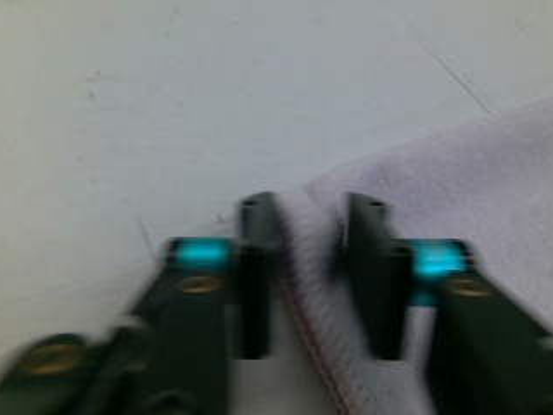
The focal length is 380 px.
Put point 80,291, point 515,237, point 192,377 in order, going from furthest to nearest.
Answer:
point 515,237 → point 80,291 → point 192,377

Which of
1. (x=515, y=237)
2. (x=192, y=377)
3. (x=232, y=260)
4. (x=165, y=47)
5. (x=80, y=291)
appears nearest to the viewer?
(x=192, y=377)

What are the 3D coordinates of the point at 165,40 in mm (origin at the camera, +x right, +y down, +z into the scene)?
(-48, -72, 160)

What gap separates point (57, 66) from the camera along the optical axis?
145mm

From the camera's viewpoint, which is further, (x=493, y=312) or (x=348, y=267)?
(x=348, y=267)

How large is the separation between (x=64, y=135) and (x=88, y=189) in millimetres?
25

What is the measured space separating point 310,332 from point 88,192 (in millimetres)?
81

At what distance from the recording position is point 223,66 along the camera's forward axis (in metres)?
0.156

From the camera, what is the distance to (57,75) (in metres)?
0.142

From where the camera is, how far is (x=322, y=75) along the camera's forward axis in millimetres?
160

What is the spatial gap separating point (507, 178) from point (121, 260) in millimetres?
127

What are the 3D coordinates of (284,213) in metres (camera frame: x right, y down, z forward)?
(0.002, 0.002, 0.099)

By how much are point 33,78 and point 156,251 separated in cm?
8.9

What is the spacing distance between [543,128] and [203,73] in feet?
0.454

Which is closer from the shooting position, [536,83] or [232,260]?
[232,260]

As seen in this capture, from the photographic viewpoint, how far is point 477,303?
2.54 inches

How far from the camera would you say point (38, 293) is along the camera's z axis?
0.099m

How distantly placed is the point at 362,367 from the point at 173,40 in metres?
0.147

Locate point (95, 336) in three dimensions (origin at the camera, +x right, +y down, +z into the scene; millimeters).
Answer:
(-46, 33, 95)

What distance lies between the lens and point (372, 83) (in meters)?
0.161

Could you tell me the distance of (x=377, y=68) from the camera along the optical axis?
16.7cm

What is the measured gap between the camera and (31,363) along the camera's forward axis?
0.174 feet

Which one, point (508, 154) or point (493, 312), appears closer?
point (493, 312)
